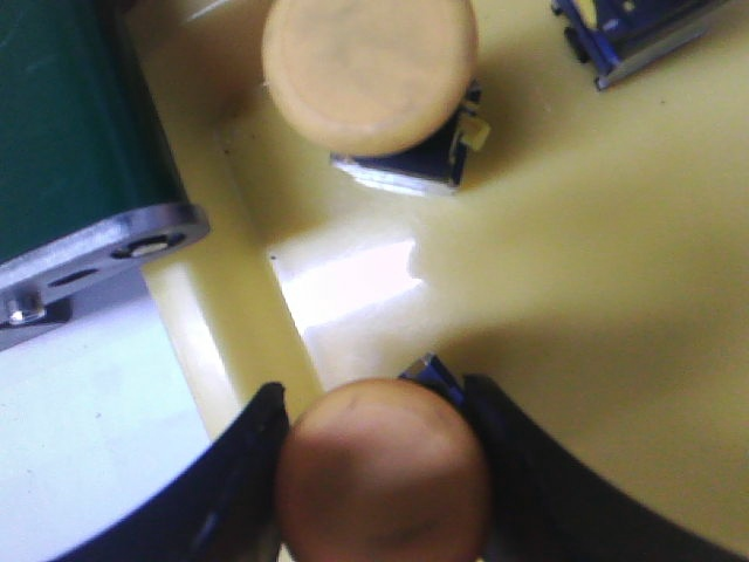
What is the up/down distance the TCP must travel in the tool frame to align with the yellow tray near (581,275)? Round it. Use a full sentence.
On the wrist cam picture, the yellow tray near (581,275) is away from where the fingers aim, vertically, by 1 cm up.
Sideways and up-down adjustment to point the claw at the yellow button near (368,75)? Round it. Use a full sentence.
The horizontal and vertical correction to target the yellow button near (368,75) is 0 cm to the left and 7 cm up.
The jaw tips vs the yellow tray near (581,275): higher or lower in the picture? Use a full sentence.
In the picture, the jaw tips appear lower than the yellow tray near (581,275).
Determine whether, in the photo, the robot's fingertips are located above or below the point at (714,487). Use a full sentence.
The robot's fingertips appear above the point at (714,487) in the photo.
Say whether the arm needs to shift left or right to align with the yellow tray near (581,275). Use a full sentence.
From the hand's current position, the yellow tray near (581,275) is to the right.
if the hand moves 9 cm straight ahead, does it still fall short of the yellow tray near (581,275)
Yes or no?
No
